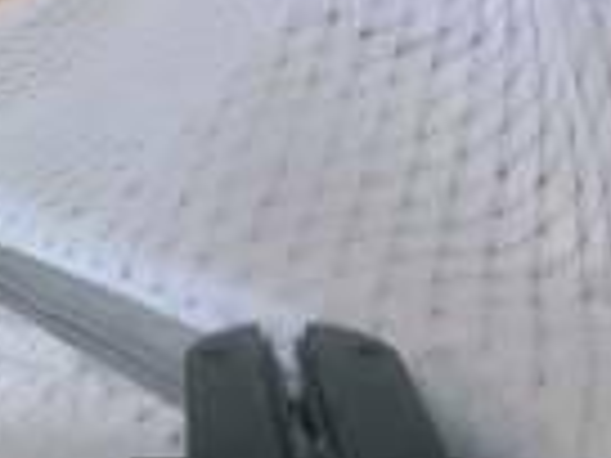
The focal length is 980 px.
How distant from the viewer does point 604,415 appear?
0.14 m

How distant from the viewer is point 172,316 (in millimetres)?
137

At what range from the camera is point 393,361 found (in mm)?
98

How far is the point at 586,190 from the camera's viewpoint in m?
0.18
